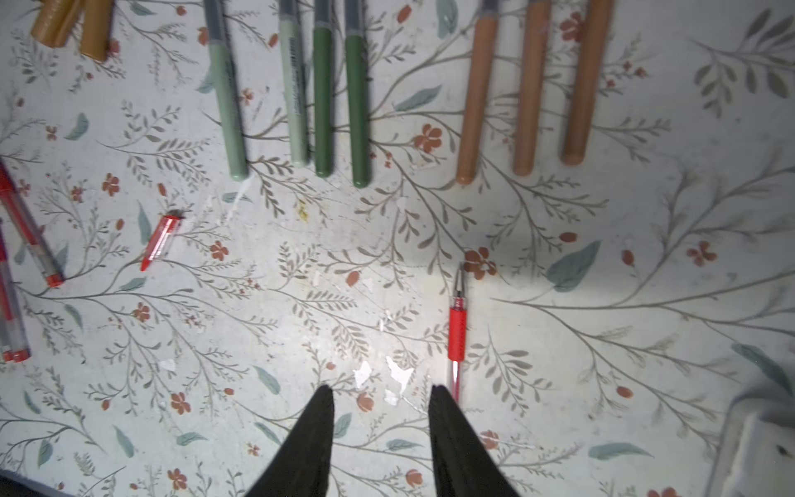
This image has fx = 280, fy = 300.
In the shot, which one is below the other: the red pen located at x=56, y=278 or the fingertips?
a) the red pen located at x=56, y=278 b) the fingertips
b
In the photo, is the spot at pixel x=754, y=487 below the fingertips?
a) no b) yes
b
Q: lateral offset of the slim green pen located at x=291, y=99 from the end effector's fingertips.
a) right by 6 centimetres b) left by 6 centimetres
b
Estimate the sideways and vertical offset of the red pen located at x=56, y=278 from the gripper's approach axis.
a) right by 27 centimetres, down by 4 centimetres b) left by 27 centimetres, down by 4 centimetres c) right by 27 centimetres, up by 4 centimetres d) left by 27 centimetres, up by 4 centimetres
b
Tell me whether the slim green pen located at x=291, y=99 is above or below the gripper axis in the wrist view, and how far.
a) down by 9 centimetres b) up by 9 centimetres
b
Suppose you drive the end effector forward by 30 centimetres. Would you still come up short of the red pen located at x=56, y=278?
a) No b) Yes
a
